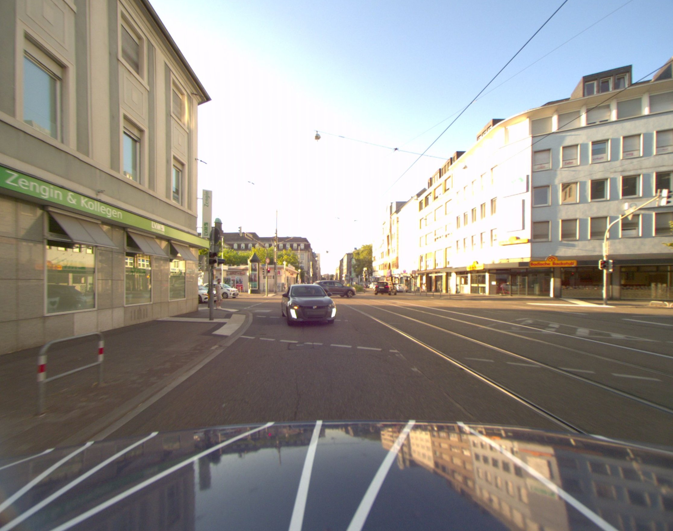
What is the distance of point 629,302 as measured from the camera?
2236 centimetres

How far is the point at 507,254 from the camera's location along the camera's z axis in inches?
1045

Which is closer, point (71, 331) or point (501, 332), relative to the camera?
point (71, 331)

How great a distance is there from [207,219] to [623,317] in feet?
67.1

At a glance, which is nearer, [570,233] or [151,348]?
[151,348]

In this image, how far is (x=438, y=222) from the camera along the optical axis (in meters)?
42.0

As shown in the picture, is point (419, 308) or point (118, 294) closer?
point (118, 294)

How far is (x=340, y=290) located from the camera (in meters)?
26.0

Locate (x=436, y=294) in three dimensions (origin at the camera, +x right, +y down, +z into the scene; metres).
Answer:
(12.51, 3.80, 35.43)

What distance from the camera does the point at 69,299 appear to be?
700cm

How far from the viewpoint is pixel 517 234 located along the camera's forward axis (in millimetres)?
26007

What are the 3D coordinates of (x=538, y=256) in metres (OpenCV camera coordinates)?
(17.34, -0.64, 24.91)

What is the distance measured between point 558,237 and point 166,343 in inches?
1157

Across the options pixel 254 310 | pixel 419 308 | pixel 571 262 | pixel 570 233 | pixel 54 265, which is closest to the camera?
pixel 54 265

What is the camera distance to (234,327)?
9622mm

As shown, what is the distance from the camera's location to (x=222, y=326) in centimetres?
976

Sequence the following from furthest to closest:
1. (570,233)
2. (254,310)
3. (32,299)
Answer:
(570,233) > (254,310) > (32,299)

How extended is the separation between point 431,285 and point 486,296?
18258 millimetres

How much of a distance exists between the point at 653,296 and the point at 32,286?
35035mm

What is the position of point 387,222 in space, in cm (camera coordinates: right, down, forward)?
(1287, -1074, 7198)

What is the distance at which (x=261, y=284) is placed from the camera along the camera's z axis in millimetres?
40697

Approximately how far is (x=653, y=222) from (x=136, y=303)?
112 ft

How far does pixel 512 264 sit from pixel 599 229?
6874mm
